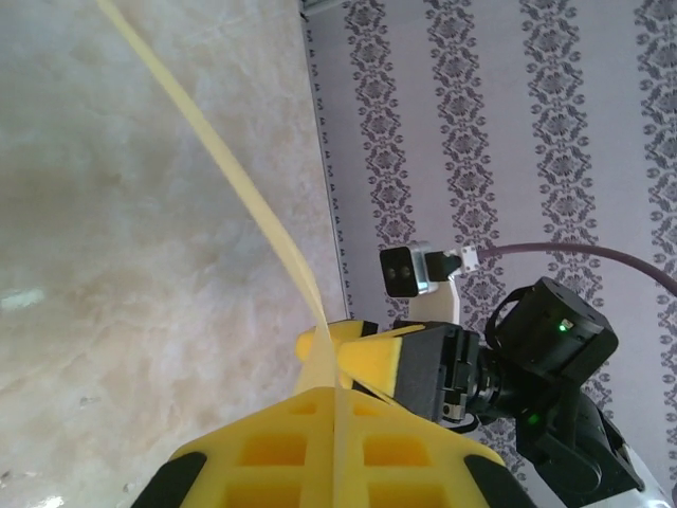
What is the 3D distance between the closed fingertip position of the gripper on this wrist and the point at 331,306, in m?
0.531

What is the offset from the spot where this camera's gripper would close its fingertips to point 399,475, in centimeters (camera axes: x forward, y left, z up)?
(-3.4, -0.9, 0.3)

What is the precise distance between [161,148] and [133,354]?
167 millimetres

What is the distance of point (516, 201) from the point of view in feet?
2.107

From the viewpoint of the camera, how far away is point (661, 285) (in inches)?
22.89

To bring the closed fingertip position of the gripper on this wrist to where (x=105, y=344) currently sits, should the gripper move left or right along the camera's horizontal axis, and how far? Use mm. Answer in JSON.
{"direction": "left", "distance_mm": 155}

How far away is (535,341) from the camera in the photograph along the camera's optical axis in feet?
0.974

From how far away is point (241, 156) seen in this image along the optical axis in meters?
0.451

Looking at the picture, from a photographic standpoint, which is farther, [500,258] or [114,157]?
[500,258]

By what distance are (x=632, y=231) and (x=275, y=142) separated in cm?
51.4

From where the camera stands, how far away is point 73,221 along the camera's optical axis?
270 mm

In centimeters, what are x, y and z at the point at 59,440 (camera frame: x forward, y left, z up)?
(24.8, 16.4, -11.0)

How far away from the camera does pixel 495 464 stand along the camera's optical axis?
6.2 cm

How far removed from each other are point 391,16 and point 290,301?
0.495 metres

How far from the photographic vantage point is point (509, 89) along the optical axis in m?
0.621

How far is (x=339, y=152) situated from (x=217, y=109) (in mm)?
351

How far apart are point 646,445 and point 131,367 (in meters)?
0.732

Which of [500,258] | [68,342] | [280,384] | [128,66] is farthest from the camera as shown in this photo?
[500,258]

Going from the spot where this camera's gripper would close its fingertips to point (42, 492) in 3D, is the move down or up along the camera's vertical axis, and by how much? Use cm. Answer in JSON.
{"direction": "down", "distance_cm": 10.0}

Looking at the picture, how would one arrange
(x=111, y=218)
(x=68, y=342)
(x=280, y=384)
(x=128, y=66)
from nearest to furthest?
1. (x=68, y=342)
2. (x=111, y=218)
3. (x=128, y=66)
4. (x=280, y=384)

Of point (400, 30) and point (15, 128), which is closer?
point (15, 128)

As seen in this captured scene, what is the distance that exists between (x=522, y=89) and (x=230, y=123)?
0.442 meters

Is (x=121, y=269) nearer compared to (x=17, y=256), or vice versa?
(x=17, y=256)

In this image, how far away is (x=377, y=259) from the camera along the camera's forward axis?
751 mm

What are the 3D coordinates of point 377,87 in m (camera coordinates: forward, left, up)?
(0.700, -0.077, 0.287)

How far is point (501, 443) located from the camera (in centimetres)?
71.9

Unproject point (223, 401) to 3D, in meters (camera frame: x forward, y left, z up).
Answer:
(0.386, 0.100, -0.134)
